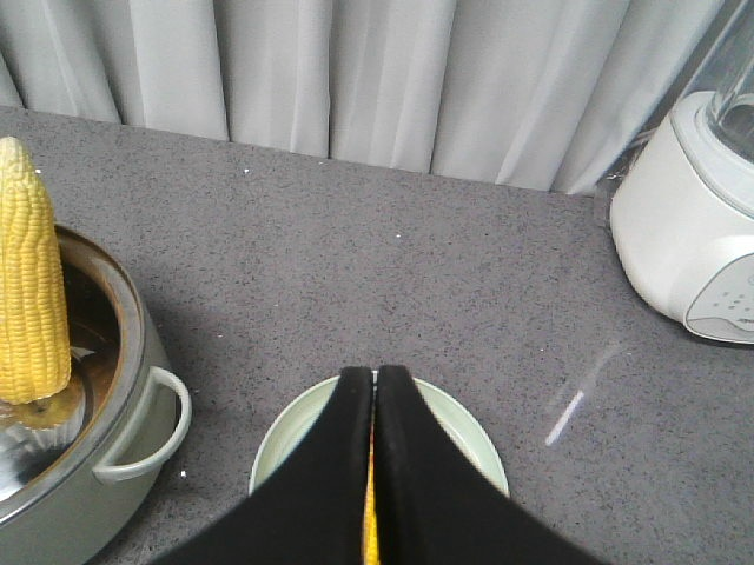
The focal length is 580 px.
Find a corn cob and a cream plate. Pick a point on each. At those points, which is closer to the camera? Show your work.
Corn cob: at (35, 352), depth ~ 39.5 cm
Cream plate: at (299, 414), depth ~ 48.3 cm
Compare the depths: 39.5 < 48.3
Closer to the camera: corn cob
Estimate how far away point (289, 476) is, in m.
0.077
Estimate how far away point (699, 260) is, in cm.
53.7
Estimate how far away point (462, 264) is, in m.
0.649
